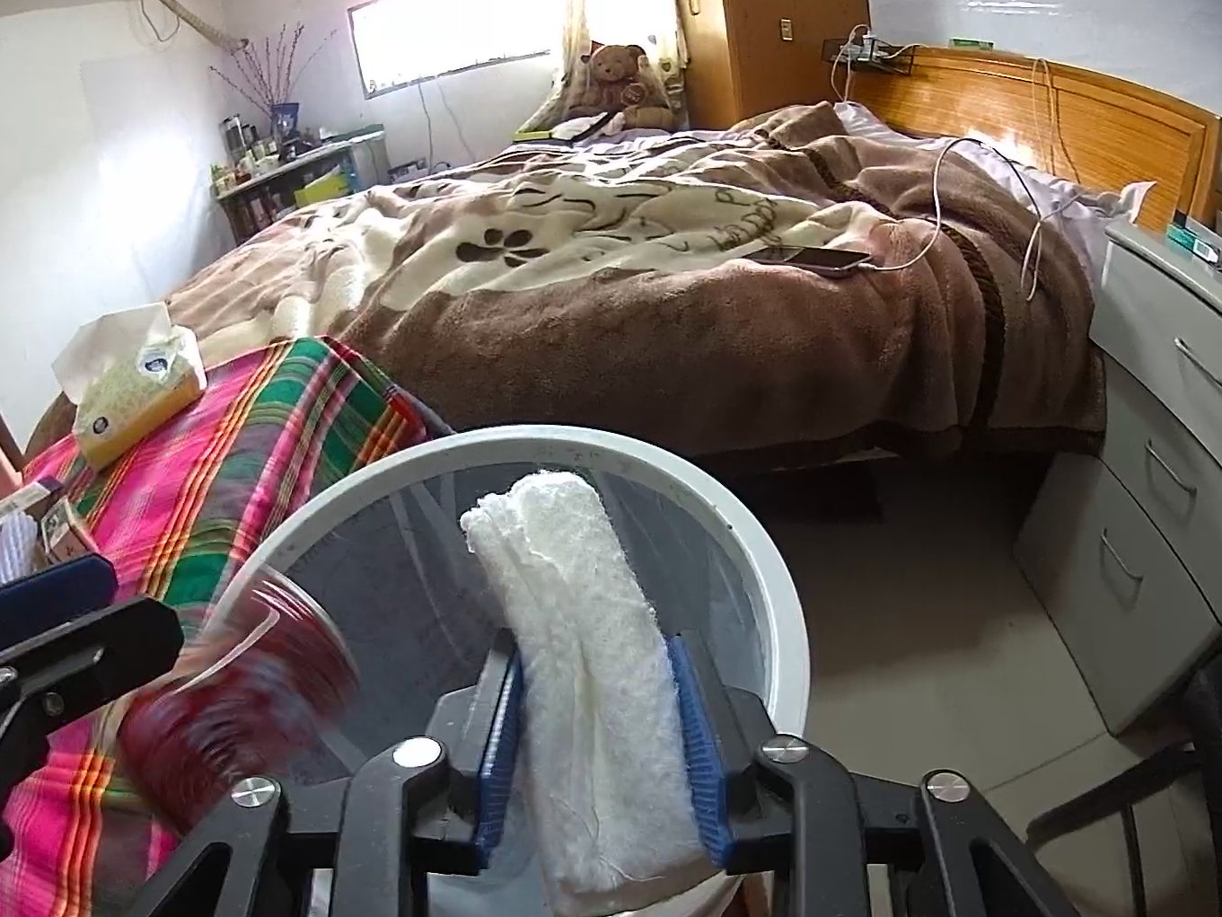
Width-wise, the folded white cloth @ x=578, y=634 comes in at 1.1 inches.
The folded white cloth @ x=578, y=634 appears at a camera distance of 4.3 inches.
